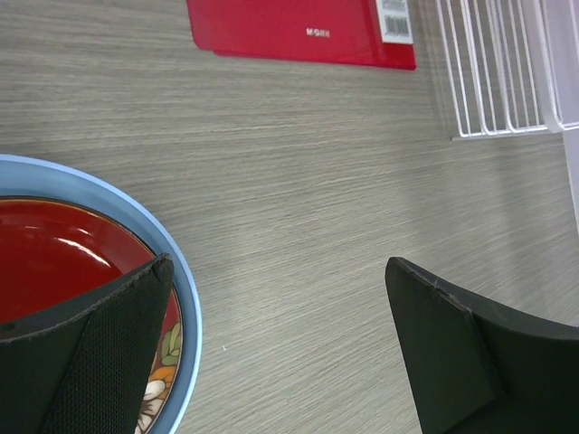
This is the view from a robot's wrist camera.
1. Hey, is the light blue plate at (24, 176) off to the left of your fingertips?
yes
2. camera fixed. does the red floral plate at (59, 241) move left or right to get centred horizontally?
right
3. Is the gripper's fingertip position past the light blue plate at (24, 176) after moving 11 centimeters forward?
yes
